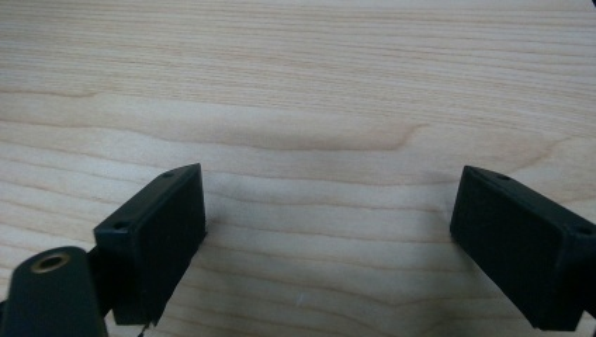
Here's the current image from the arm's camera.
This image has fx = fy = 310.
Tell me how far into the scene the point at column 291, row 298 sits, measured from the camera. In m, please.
Roughly 0.105 m.
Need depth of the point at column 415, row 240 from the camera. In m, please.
Roughly 0.110 m.
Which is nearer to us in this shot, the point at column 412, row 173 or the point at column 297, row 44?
The point at column 412, row 173.
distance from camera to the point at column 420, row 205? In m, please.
Roughly 0.115 m.
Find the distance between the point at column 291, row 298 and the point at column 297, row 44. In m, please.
Roughly 0.115 m.
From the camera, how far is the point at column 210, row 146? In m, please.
Roughly 0.129 m.
